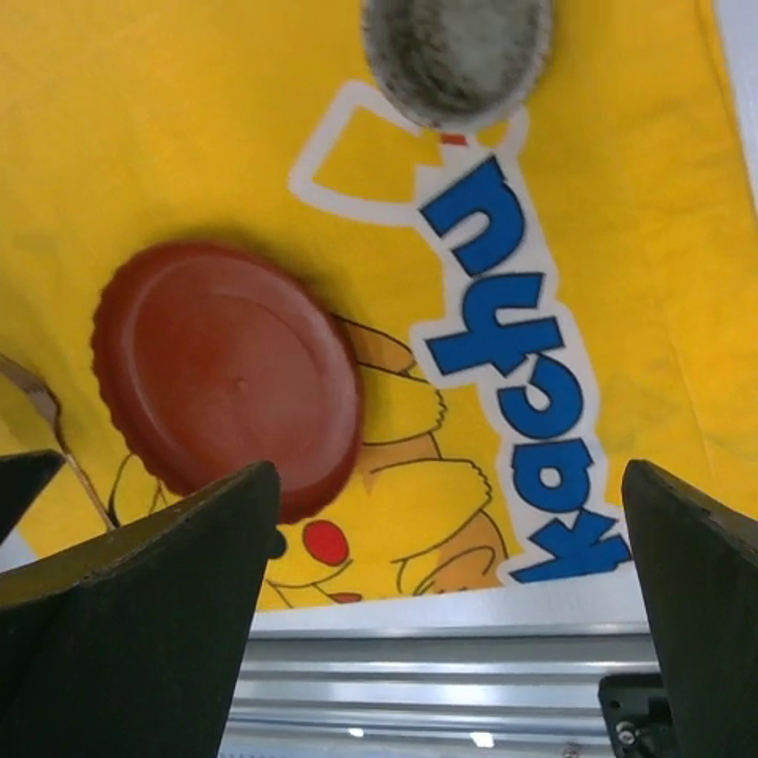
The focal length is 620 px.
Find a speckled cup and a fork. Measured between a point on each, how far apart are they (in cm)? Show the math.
Speckled cup: at (455, 63), depth ≈ 26.0 cm
Fork: at (33, 387), depth ≈ 40.9 cm
Difference across the image ≈ 31.5 cm
Depth difference = 40.9 - 26.0 = 14.9 cm
Distance = √(difference across the image² + depth difference²) = √(31.5² + 14.9²) = 34.8 cm
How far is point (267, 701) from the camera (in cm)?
48.7
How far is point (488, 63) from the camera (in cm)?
25.6
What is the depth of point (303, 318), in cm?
33.0
